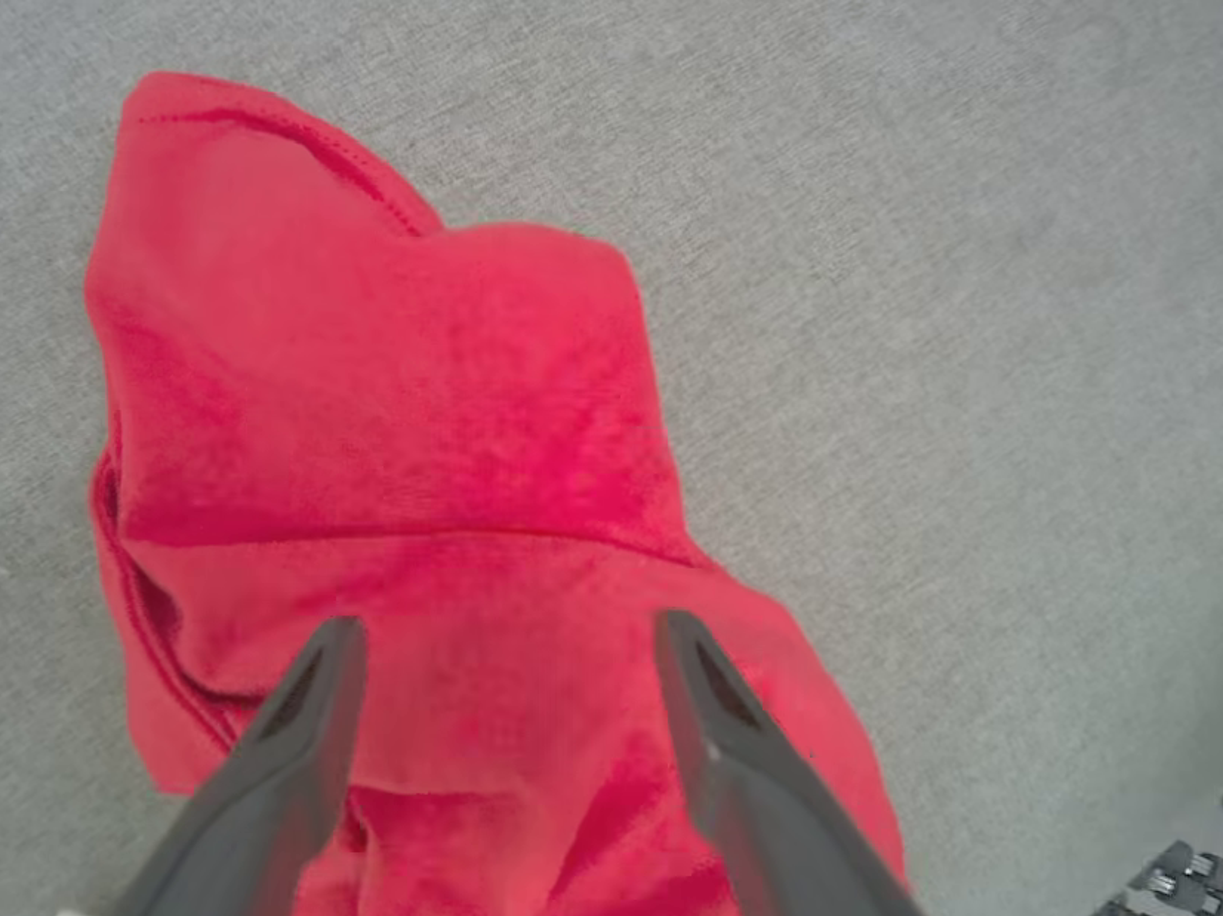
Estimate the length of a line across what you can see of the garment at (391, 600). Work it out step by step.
Real span ≈ 14.4 cm
Opposite edges: (130, 733), (671, 459)
Span in pixels = √((671 − 130)² + (733 − 459)²) = 606 px
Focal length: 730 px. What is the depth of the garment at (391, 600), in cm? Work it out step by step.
Depth = focal length × real span ÷ span in pixels = 730 × 14.4 ÷ 606 = 17.3 cm
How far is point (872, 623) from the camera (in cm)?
21.1
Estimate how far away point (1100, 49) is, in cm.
23.1
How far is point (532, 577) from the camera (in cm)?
16.0
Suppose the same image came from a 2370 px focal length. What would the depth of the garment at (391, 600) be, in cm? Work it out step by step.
Depth = focal length × real span ÷ span in pixels = 2370 × 14.4 ÷ 606 = 56.3 cm
